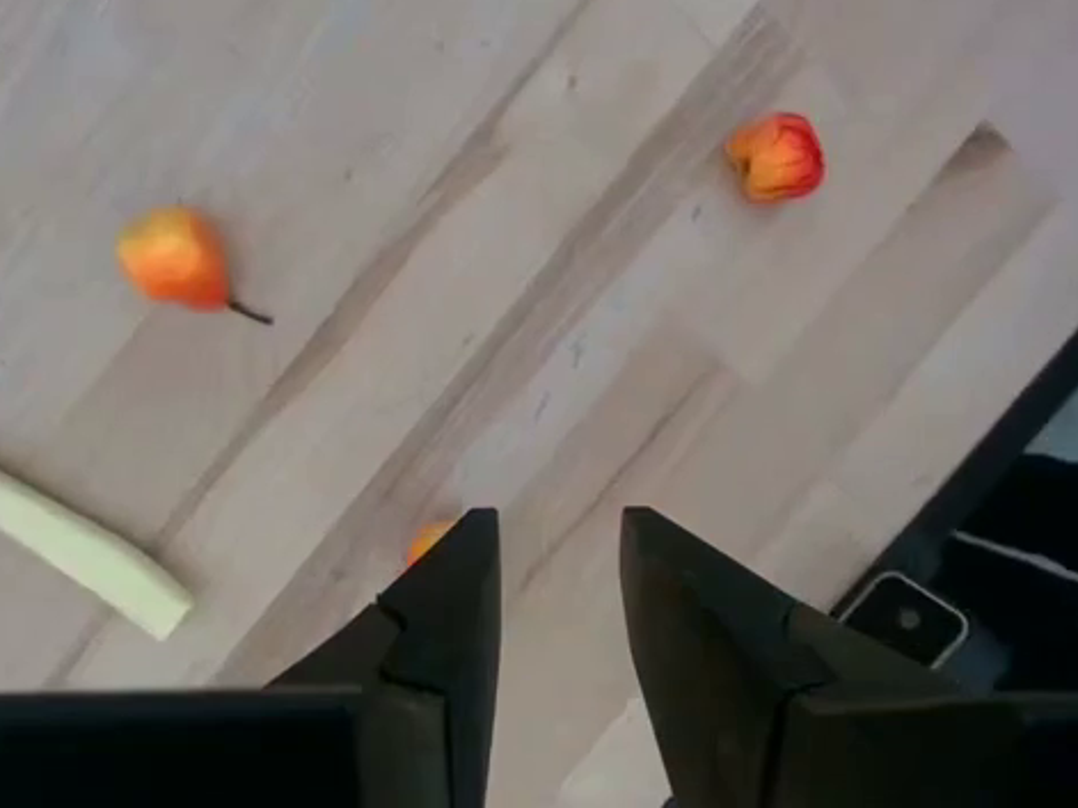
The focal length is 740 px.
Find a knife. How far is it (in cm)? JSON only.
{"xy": [76, 545], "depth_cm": 24.6}
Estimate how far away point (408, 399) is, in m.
0.26
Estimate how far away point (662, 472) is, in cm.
28.1
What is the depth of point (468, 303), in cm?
25.9
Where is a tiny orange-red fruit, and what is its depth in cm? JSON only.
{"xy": [772, 147], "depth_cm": 24.2}
